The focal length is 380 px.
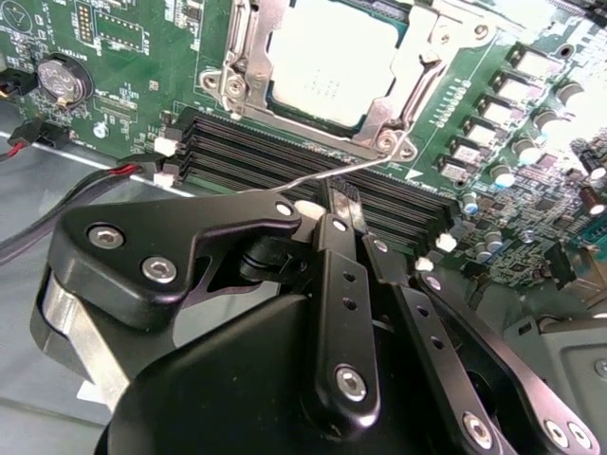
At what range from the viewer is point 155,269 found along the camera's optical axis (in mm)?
73

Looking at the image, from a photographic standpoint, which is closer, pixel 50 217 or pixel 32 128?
pixel 50 217

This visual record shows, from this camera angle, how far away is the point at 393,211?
197 mm

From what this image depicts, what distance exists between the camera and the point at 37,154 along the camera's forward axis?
192mm

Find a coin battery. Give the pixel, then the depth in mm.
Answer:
(60, 78), 168 mm

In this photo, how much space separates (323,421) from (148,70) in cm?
16.1

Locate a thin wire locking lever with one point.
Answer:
[330,173]

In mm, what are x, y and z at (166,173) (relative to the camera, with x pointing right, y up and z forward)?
(-66, 25, 182)

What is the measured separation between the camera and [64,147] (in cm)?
19.8

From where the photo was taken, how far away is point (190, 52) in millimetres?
156

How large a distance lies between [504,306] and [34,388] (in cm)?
22.9

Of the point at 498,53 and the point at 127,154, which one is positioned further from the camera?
the point at 127,154

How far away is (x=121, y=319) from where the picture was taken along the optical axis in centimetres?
7.0

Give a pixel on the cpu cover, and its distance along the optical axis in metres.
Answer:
(239, 71), 0.153 metres

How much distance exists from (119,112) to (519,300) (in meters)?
0.247

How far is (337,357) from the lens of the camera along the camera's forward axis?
6.9cm

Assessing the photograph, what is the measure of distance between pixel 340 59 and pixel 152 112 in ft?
0.313

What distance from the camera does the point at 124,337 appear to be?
0.068 m

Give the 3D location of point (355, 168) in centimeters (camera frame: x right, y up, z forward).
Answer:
(2.4, 2.6, 17.1)

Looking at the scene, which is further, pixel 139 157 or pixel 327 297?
pixel 139 157
